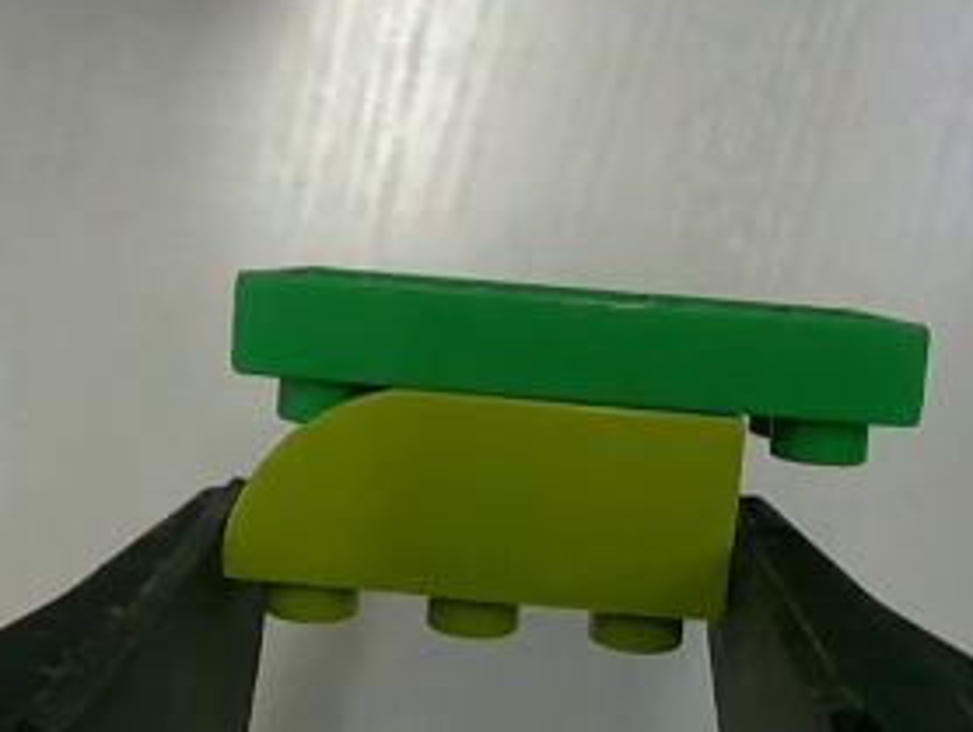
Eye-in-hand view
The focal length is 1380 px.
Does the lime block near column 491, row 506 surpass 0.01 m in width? Yes
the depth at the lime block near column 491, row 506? 0.124 m
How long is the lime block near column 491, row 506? 0.045 m
